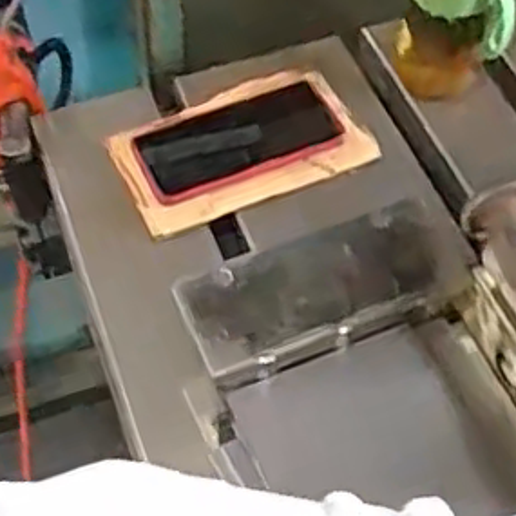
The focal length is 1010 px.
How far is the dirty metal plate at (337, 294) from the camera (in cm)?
59.6
